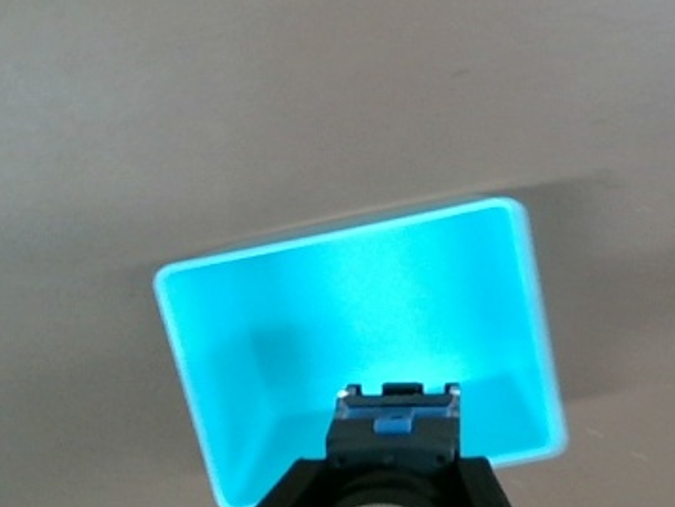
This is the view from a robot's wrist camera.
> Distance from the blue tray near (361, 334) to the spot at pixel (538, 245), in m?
approx. 0.095 metres
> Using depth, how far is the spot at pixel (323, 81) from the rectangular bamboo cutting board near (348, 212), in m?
not in this picture
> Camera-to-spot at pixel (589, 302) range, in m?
approx. 0.343 metres
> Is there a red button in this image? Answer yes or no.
no
